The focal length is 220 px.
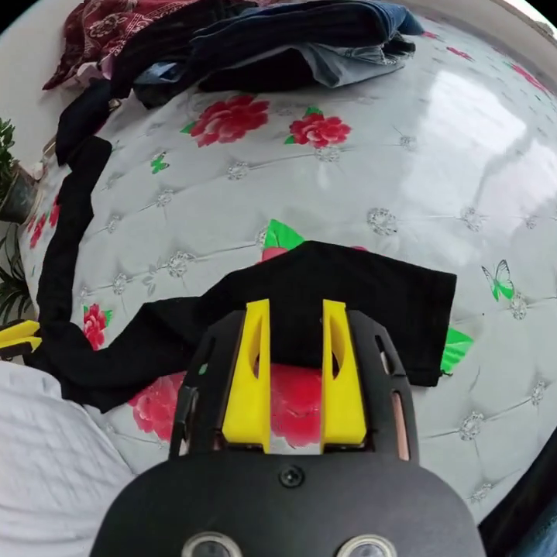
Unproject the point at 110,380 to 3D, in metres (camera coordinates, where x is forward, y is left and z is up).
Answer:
(0.242, 0.251, -0.141)

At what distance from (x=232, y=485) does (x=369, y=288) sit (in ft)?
0.69

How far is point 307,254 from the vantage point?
0.24 m

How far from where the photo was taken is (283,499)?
0.03 meters

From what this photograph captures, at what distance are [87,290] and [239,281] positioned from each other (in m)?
0.33

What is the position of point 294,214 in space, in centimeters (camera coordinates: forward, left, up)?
(25.9, -1.9, 7.7)

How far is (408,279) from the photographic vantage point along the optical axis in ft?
0.67

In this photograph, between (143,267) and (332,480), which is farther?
(143,267)

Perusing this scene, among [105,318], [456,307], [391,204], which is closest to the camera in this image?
[456,307]

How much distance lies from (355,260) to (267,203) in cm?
13.1

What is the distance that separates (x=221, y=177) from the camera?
303mm

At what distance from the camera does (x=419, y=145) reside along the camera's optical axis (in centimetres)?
25.1

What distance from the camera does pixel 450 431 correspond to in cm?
15.6

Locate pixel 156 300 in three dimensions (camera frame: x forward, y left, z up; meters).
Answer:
(0.260, 0.159, -0.025)

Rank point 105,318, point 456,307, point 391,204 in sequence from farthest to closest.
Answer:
point 105,318 > point 391,204 > point 456,307

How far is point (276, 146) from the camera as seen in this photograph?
297 mm

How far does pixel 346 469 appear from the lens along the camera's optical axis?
39mm

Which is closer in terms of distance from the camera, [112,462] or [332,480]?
[332,480]

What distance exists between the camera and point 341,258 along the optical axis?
0.23 m

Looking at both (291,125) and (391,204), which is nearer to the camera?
(391,204)

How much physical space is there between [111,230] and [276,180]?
1.043ft

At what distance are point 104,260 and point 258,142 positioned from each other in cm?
32.8

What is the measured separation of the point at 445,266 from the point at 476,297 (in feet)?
0.17
